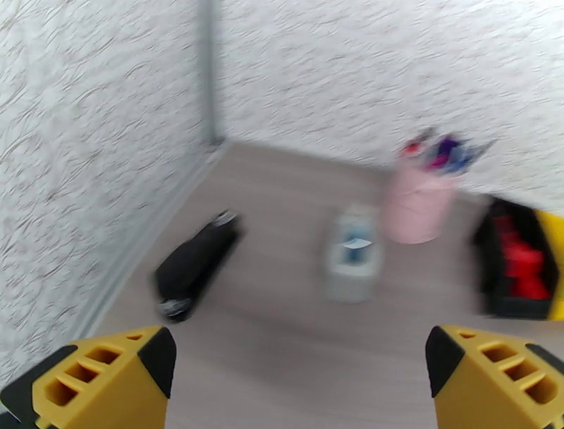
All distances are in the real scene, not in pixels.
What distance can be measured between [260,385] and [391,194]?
29.2 cm

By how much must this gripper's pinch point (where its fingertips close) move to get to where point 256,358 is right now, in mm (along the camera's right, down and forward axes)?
(-35, 95, 169)

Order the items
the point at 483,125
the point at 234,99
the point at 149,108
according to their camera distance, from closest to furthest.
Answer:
the point at 149,108, the point at 483,125, the point at 234,99

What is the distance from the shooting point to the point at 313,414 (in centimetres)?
21.8

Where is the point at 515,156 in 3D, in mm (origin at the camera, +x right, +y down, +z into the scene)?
(445, -104, 448)

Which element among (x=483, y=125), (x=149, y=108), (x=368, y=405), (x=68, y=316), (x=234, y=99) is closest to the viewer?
(x=368, y=405)

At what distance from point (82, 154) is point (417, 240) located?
0.460m

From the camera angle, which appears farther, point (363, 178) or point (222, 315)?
point (363, 178)

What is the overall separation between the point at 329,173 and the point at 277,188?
0.101 m

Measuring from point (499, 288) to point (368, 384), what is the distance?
0.616ft

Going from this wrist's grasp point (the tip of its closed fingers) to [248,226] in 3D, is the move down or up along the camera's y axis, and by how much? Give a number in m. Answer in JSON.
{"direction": "up", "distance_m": 0.025}

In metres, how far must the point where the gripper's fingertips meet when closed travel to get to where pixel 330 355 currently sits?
0.204

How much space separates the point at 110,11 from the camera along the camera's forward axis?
0.251 m

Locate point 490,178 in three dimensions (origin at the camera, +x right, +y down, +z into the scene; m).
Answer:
(0.405, -0.061, 0.494)

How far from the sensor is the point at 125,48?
30.7 cm

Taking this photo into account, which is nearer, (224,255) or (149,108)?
(224,255)

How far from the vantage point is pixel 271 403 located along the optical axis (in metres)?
0.224

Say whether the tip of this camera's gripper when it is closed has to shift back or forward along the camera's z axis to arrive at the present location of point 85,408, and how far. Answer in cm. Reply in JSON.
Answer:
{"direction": "back", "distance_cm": 5.0}

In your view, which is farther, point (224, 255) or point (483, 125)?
point (483, 125)

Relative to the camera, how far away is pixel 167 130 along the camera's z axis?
46.2cm

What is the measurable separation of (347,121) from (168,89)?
31.9cm

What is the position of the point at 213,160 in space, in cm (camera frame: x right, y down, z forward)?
(-14.0, -8.8, 52.4)

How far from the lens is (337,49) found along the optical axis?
0.441 metres

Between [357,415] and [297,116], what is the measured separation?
484mm

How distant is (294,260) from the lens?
14.12 inches

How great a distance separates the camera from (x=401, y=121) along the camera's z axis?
48.8cm

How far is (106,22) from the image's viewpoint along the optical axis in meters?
0.253
